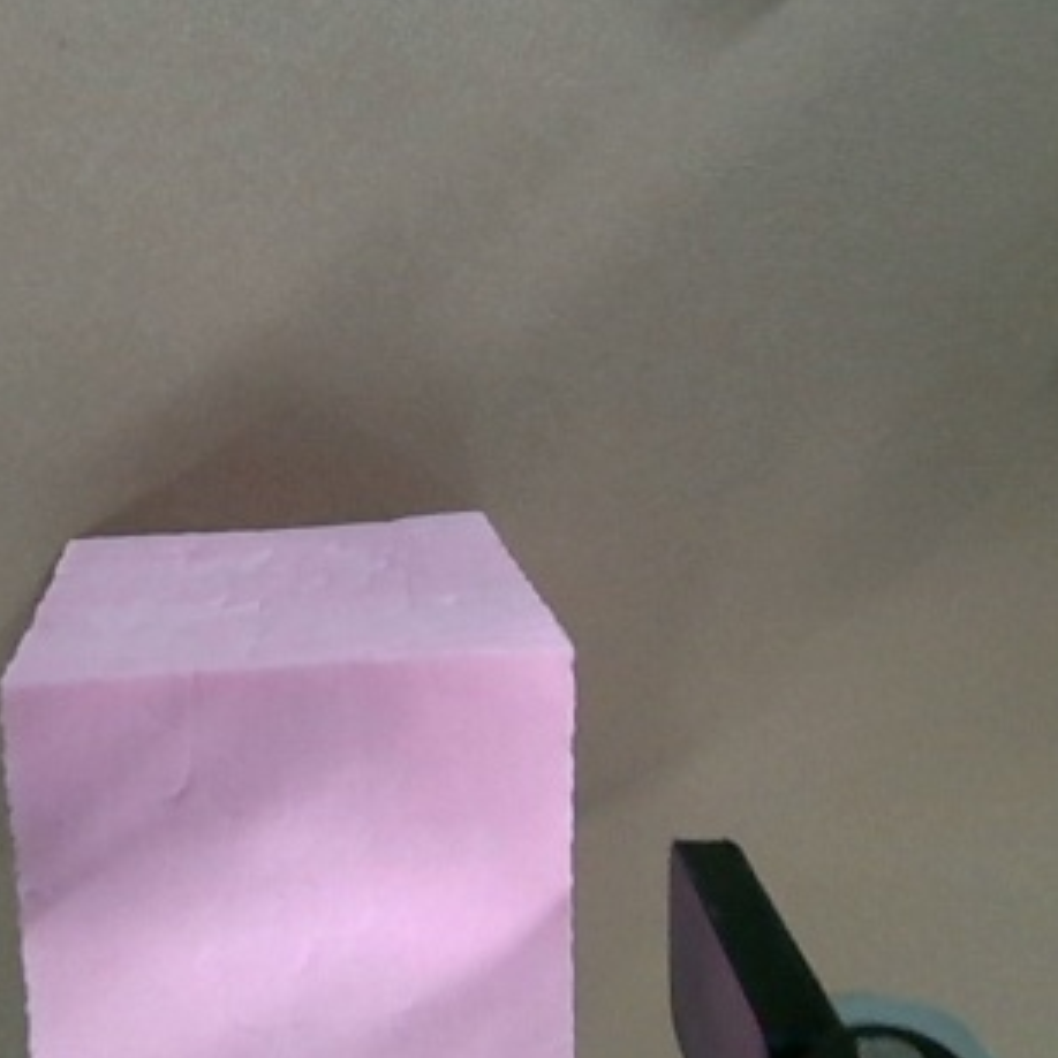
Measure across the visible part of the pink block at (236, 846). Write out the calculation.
Real size ≈ 6.1 cm
Edge pixels: (19, 861), (571, 823)
Apparent size = √((571 - 19)² + (861 - 823)²) = 553 px
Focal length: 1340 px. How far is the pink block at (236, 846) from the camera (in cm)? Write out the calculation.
Depth = focal length × real size / apparent size = 1340 × 6.1 / 553 = 14.8 cm
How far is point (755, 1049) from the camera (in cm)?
11.5
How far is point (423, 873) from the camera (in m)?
0.148
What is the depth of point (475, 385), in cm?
20.1
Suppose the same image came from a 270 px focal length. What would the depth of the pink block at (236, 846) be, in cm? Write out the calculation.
Depth = focal length × real size / apparent size = 270 × 6.1 / 553 = 3.0 cm
